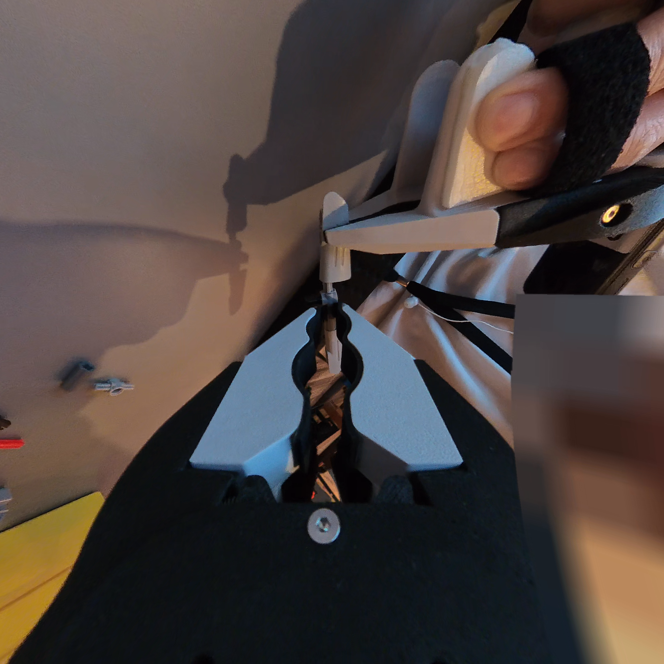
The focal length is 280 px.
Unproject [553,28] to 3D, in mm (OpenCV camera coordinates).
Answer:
(76, -104, 95)

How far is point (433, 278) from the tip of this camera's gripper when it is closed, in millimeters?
224

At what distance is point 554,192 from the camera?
0.10 metres

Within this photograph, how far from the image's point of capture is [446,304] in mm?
320

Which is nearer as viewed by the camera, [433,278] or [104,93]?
[104,93]

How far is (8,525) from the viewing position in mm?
209

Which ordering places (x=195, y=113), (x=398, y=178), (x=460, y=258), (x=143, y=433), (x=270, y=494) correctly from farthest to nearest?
1. (x=460, y=258)
2. (x=143, y=433)
3. (x=398, y=178)
4. (x=195, y=113)
5. (x=270, y=494)

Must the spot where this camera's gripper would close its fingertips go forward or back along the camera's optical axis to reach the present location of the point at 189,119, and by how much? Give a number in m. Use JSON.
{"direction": "back", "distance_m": 0.051}

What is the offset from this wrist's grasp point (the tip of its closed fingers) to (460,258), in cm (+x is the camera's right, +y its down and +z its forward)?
(15.0, -7.1, 16.9)

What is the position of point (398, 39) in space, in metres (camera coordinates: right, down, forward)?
(0.032, -0.141, 0.134)

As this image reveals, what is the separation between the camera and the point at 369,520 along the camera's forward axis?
0.05m

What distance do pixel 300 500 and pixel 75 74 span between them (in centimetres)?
49.3

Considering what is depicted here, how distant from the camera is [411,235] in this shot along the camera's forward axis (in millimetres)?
108

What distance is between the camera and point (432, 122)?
114mm

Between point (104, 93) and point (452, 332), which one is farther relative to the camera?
point (452, 332)

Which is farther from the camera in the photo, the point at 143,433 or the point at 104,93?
the point at 143,433

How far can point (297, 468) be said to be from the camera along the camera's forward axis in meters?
0.08

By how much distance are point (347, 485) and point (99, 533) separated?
1.461ft

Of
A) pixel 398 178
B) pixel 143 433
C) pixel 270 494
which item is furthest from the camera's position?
pixel 143 433

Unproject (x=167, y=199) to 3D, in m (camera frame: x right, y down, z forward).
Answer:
(-0.069, -0.056, 0.117)

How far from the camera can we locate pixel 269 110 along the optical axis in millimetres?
119

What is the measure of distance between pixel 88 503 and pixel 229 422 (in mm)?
285

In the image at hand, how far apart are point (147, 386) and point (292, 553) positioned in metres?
0.20

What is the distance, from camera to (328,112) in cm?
13.8

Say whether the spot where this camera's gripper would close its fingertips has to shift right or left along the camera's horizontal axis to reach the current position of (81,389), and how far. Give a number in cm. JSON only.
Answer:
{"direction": "left", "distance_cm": 14.3}

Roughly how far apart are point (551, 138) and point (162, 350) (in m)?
0.22

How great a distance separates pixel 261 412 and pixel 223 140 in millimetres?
111
